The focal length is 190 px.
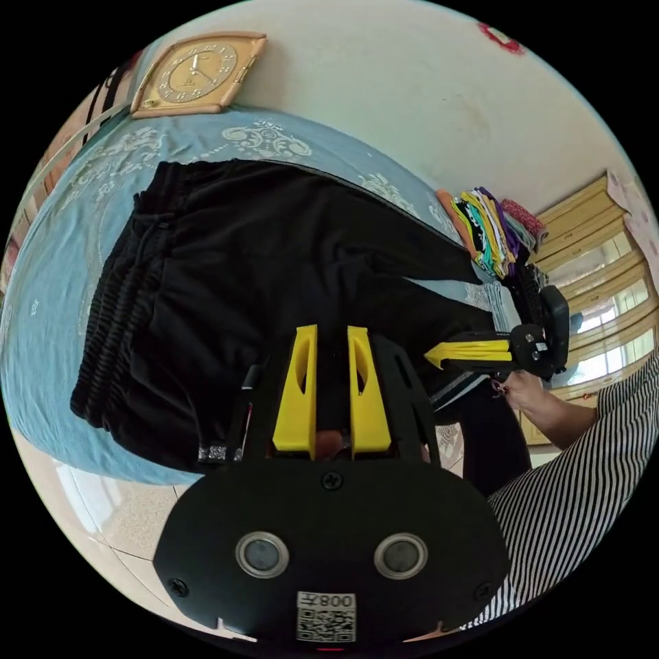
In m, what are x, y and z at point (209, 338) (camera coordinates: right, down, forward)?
(-0.113, 0.003, 0.157)

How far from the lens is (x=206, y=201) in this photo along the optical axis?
0.195 m

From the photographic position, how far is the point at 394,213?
0.445m

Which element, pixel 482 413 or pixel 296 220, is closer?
pixel 296 220

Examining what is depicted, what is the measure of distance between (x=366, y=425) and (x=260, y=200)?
1.057ft

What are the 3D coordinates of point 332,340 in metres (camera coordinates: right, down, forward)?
(0.000, 0.007, 0.231)

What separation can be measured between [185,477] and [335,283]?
298 mm

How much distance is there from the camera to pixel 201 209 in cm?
18.9

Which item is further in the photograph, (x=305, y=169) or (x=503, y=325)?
(x=503, y=325)

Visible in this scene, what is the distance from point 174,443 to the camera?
0.117 metres

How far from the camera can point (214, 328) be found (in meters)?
0.161

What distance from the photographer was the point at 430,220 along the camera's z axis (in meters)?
0.598

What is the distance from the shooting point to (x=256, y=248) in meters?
0.220

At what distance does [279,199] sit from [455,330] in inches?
17.64

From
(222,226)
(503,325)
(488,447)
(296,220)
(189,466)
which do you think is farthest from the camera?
(503,325)

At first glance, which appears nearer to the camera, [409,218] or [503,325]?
[409,218]

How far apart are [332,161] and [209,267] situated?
0.484 meters

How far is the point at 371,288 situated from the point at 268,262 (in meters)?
0.164

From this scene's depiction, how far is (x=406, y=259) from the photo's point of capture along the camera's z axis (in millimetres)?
385

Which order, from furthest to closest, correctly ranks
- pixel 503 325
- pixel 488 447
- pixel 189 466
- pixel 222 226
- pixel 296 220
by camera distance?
pixel 503 325
pixel 488 447
pixel 296 220
pixel 222 226
pixel 189 466

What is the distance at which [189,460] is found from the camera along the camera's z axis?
12.0cm

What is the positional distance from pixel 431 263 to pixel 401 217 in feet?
0.509

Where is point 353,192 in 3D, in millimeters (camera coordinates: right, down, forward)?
(50, -330, 377)
